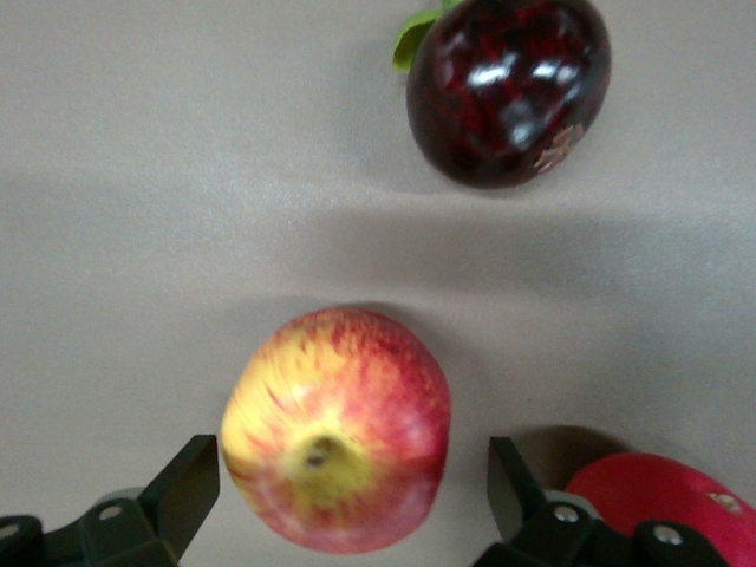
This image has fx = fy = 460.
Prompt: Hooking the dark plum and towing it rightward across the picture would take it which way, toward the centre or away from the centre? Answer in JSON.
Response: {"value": "away from the centre"}

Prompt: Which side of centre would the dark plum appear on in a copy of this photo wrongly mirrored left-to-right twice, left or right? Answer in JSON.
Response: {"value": "right"}

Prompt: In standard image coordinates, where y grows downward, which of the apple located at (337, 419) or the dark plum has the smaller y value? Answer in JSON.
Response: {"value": "the dark plum"}

